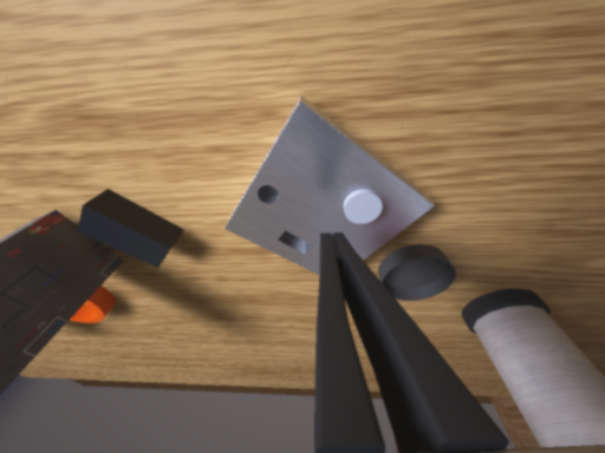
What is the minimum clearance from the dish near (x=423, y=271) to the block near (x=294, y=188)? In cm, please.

3 centimeters

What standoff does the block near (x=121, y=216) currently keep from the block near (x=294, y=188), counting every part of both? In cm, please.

6 centimeters

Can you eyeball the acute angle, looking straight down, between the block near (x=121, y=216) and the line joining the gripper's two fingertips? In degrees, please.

40 deg

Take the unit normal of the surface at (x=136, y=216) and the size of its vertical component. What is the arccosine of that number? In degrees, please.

90 deg

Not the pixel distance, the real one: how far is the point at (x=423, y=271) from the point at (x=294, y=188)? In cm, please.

19 centimeters

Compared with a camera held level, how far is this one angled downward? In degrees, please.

51 deg

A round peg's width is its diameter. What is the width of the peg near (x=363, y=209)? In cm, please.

3 centimeters

